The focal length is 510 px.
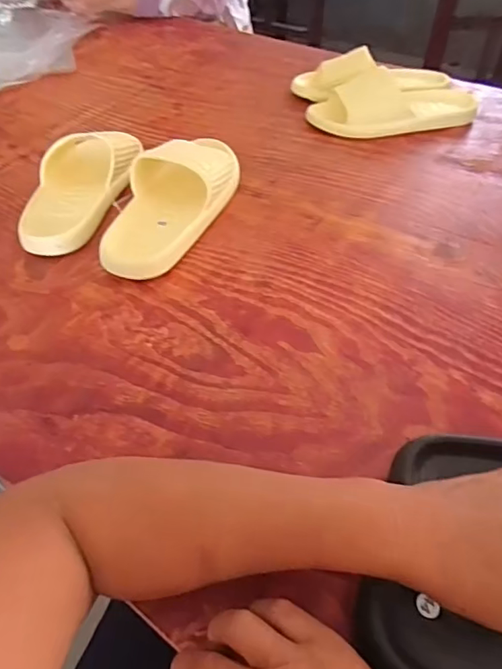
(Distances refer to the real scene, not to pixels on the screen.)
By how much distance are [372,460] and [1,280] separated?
41.2 cm

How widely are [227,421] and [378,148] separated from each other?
495mm

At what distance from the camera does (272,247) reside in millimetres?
571

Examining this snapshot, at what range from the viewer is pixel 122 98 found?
0.85m

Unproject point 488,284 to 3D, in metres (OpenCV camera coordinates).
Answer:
(0.237, -0.051, 0.527)

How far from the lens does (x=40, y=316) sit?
0.50 m

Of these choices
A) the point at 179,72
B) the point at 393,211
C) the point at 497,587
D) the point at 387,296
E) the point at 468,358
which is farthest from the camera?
the point at 179,72

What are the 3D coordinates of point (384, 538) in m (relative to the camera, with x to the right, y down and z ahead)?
(0.072, 0.111, 0.286)

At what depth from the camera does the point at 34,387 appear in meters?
0.44

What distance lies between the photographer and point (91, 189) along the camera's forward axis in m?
0.59

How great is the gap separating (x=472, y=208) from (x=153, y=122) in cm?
48.5

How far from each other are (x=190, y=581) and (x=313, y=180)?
1.690 feet

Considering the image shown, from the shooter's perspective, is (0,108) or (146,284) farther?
(0,108)

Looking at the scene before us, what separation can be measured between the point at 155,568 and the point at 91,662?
0.28 metres

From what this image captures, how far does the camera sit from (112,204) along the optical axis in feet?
1.95

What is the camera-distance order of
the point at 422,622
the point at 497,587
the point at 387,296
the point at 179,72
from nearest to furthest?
the point at 497,587 < the point at 422,622 < the point at 387,296 < the point at 179,72

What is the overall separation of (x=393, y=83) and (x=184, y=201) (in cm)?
37.5

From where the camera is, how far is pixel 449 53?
92.81 inches

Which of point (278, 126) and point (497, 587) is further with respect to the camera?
point (278, 126)

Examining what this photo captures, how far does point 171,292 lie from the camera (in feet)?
1.70

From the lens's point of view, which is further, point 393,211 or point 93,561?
point 393,211

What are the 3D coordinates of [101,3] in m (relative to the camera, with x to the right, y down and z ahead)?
(-0.330, -0.730, 1.101)

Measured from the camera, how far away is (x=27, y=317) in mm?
497
